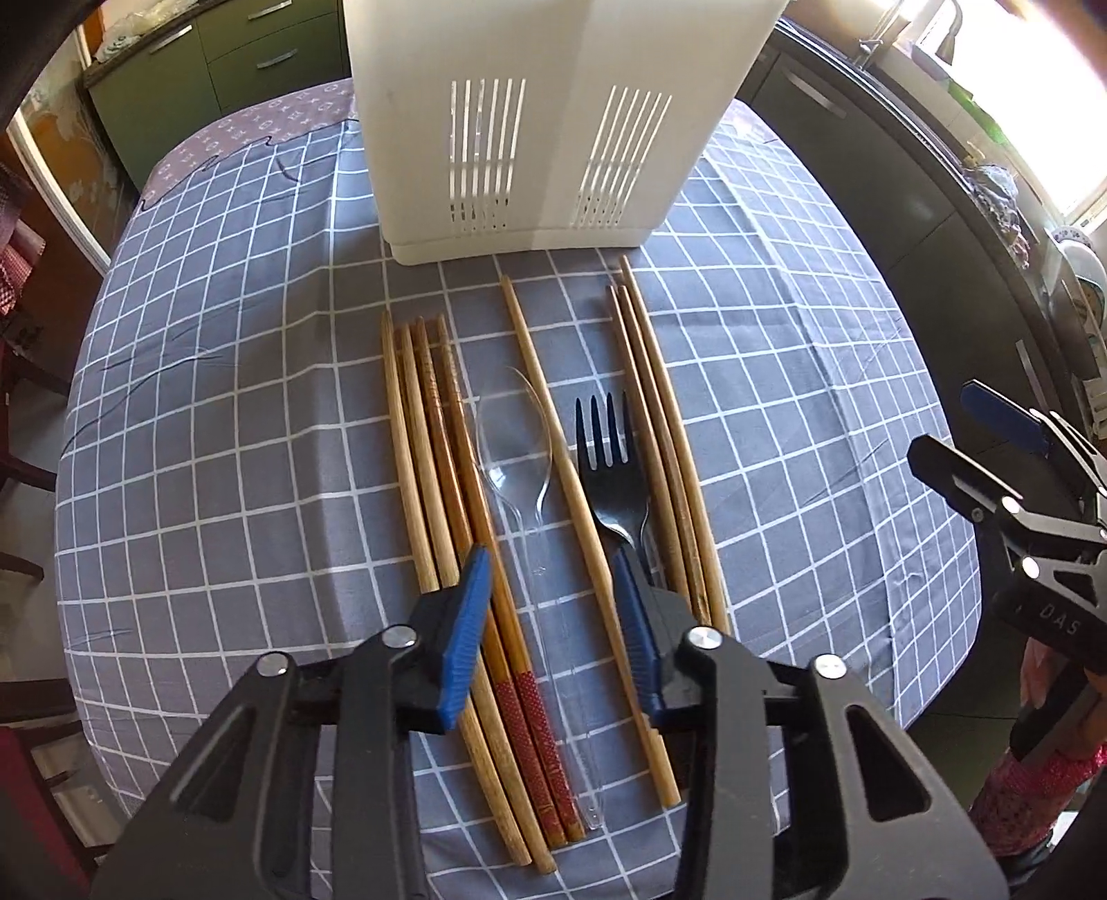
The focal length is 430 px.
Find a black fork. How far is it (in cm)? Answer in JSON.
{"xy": [616, 489], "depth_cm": 16.2}
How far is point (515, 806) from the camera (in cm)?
11.9
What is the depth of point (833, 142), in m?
0.460
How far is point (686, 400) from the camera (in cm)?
18.1
